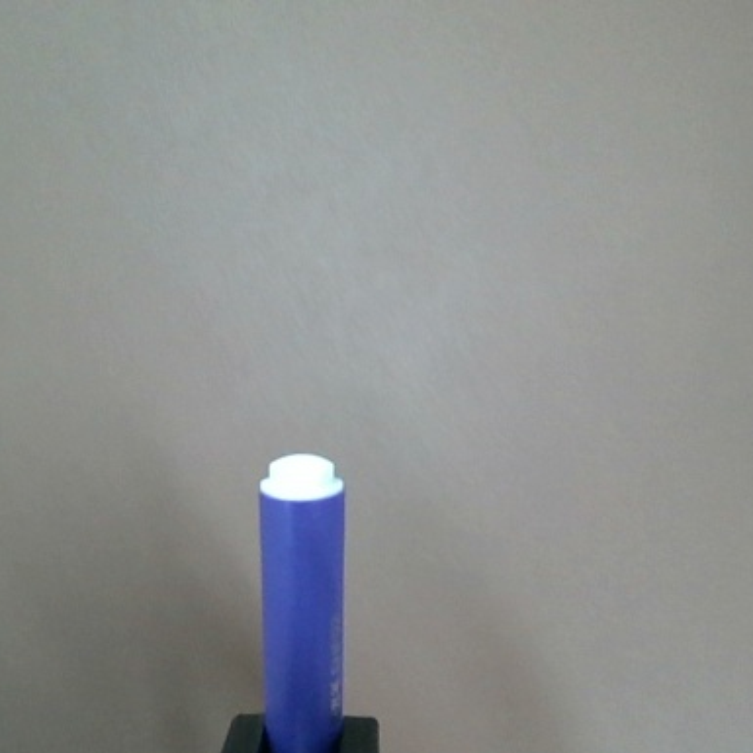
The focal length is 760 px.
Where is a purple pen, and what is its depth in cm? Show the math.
Position in the image: (302, 493)
Endpoints: (266, 696), (341, 696)
Apparent size = 341 − 266 = 75 px
Actual size ≈ 1.4 cm
Depth = focal length × actual size / apparent size = 760 × 1.4 / 75 = 14.2 cm
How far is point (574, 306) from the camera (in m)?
0.344
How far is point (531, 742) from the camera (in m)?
0.361
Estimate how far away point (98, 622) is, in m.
0.334
